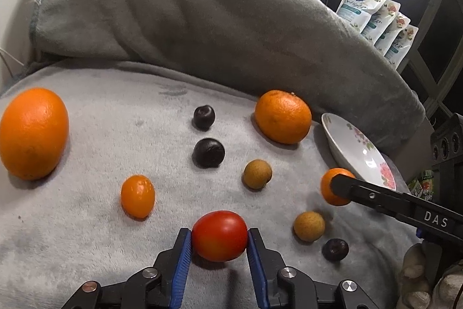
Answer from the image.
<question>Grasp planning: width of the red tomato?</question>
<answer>Around 0.032 m</answer>
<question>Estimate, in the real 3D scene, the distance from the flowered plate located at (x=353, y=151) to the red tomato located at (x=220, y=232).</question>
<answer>Around 0.333 m</answer>
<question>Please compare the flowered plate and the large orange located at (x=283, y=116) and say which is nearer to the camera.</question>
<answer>The large orange</answer>
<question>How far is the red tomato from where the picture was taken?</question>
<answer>Around 0.107 m</answer>
